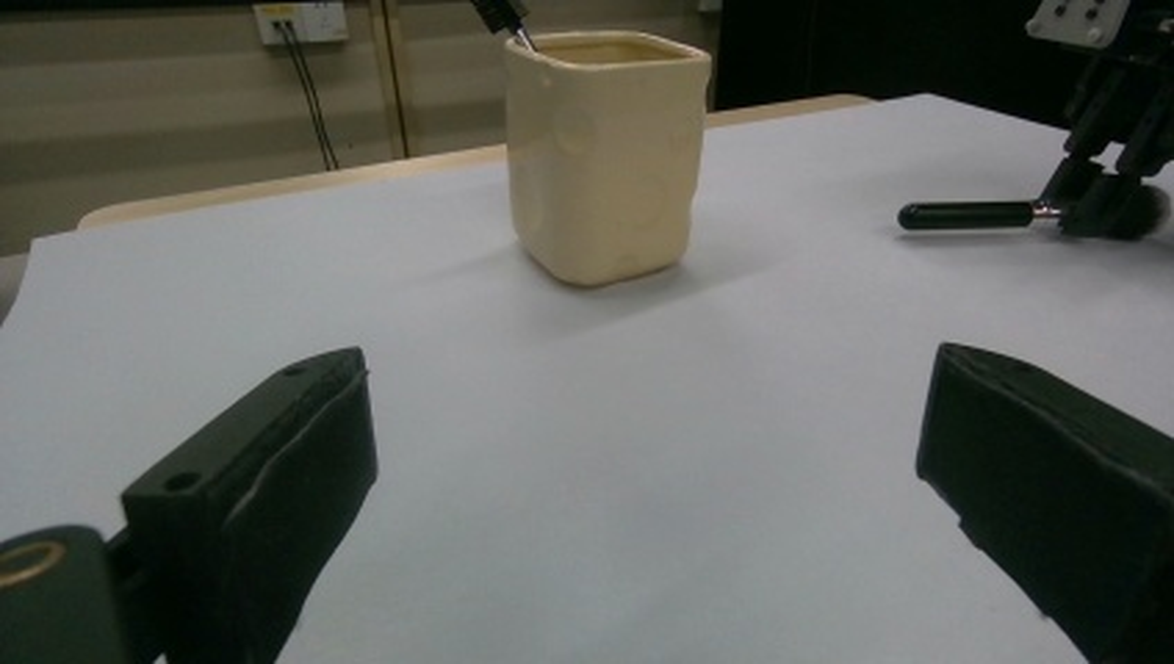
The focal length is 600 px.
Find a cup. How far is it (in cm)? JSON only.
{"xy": [604, 153], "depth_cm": 26.5}
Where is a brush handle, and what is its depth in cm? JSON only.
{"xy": [973, 211], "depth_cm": 35.3}
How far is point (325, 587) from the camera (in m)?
0.17
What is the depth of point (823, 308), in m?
0.30
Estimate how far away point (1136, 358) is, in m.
0.27
